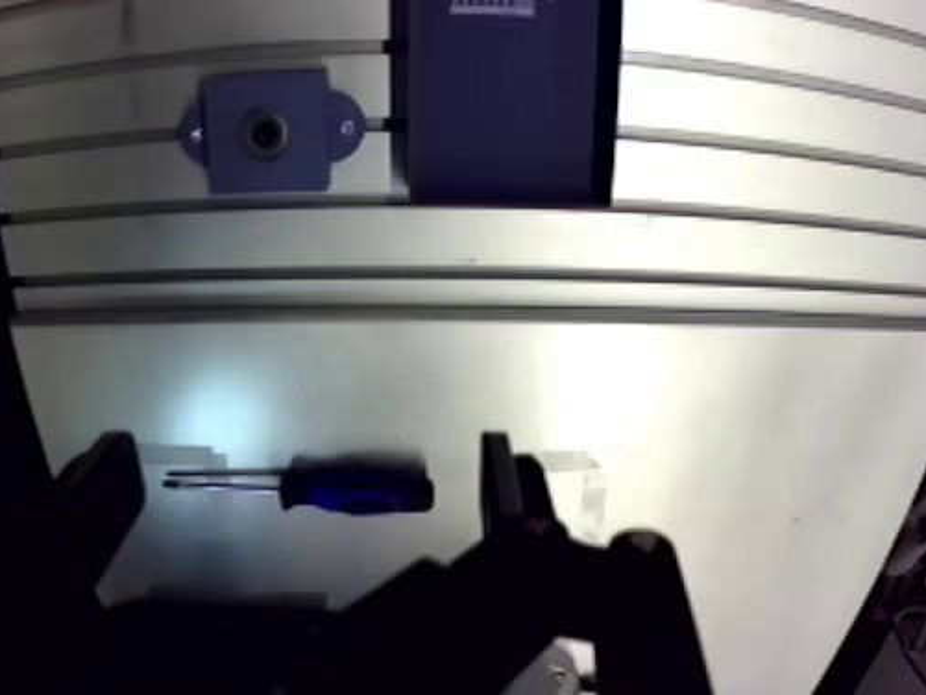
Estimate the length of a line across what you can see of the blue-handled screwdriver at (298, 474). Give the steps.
Physical size ≈ 3.7 cm
Endpoints: (298, 457), (298, 505)
Apparent size = 505 − 457 = 48 px
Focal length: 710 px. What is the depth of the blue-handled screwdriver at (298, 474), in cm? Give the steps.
Distance = focal length × physical size / apparent size = 710 × 3.7 / 48 = 54.7 cm
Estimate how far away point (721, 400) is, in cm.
51.0
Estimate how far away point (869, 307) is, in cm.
48.9
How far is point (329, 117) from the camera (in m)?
0.409
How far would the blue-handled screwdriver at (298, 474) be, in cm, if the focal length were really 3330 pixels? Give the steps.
Distance = focal length × physical size / apparent size = 3330 × 3.7 / 48 = 256.7 cm
